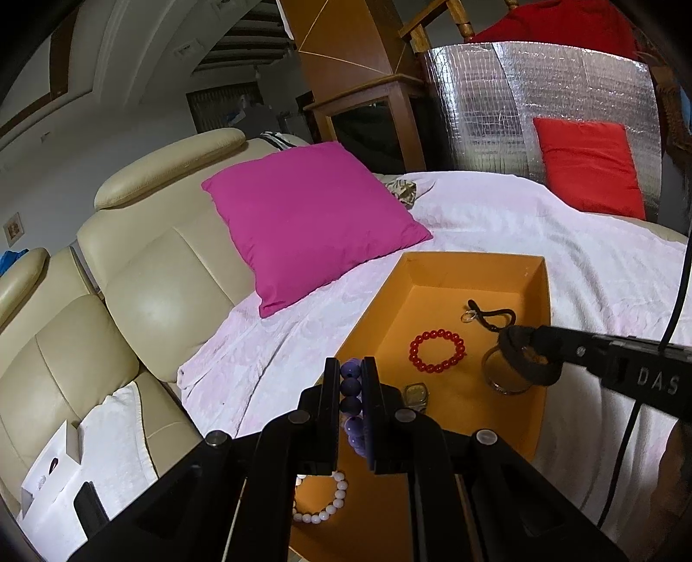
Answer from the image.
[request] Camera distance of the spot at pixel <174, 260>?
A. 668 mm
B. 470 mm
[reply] B
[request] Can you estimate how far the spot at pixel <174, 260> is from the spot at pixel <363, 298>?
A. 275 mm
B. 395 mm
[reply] B
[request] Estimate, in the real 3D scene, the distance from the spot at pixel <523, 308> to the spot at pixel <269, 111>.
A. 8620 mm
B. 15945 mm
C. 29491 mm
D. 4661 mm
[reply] D
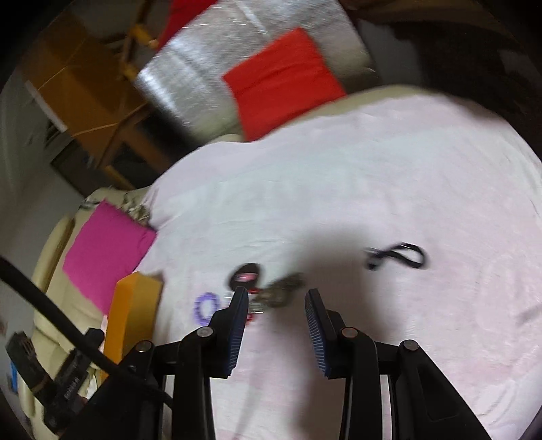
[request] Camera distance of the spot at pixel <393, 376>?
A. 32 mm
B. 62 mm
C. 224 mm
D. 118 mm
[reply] B
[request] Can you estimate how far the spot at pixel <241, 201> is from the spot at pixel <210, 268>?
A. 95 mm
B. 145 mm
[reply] B
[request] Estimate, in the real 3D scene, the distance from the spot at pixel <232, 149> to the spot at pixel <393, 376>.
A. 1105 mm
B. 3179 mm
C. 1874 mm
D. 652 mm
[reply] D
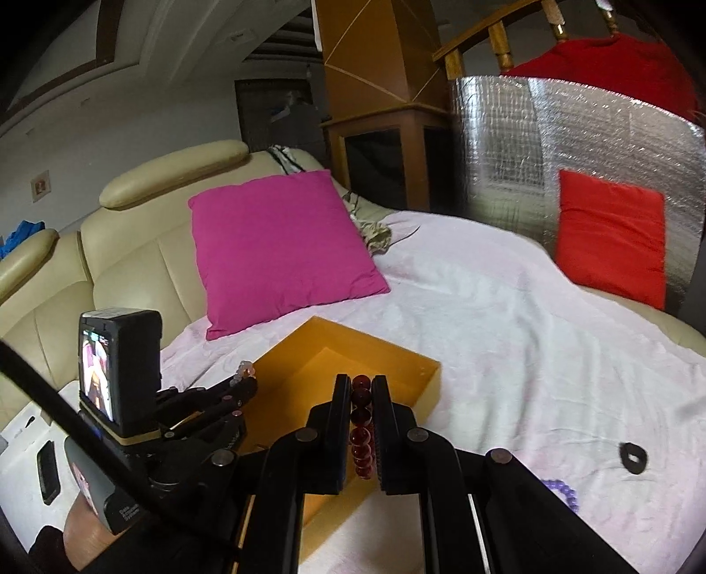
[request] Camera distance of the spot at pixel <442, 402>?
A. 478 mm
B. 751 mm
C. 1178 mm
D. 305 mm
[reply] D
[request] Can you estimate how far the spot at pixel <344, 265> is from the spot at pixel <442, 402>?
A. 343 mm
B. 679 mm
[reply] A
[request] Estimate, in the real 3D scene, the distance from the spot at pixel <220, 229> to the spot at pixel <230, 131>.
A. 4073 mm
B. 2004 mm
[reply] A
